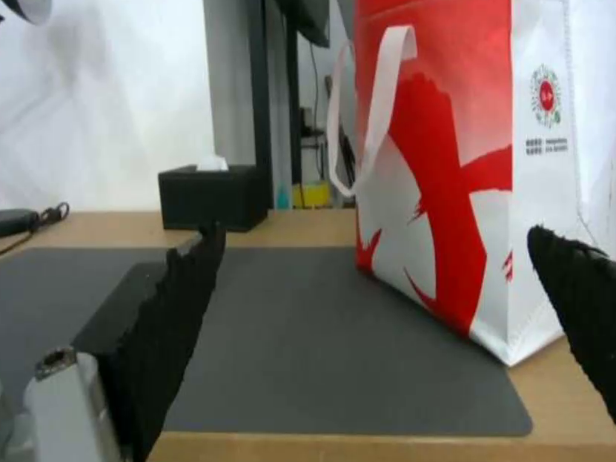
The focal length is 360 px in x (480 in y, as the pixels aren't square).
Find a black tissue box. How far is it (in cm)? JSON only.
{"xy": [230, 199], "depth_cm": 74.3}
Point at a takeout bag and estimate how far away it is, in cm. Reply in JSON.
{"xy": [497, 73], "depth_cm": 32.1}
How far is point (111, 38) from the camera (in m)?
0.886
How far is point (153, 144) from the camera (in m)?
0.926
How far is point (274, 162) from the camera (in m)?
1.129
